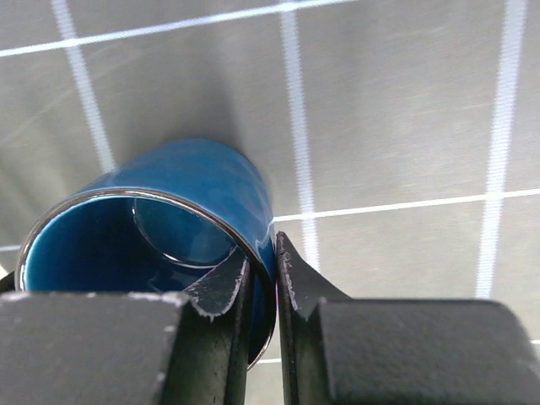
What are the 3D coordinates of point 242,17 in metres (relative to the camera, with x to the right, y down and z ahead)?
(-0.014, -0.089, 0.158)

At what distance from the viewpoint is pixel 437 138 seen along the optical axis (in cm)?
17.4

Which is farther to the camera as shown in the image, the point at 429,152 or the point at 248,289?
the point at 429,152

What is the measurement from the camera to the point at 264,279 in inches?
4.59

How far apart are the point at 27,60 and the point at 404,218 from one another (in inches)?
8.64

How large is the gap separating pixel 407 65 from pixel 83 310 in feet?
0.57

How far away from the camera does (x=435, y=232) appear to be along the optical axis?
192 mm

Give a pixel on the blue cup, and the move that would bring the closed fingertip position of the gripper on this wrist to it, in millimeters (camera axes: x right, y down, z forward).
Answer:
(194, 186), offset (-24, -24, -33)

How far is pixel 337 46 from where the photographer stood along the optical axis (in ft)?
0.53

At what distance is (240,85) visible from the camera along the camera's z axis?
169mm

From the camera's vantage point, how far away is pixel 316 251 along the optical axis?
19.9 cm

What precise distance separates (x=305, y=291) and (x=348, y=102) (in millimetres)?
117

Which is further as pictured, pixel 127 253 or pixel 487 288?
pixel 487 288

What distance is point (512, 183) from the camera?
18.0cm

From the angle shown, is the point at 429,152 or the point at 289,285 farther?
the point at 429,152

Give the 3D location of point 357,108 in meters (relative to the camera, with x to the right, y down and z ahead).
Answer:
(0.044, -0.048, 0.170)

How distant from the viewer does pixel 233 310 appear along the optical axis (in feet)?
0.23

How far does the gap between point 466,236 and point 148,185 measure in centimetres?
17.8
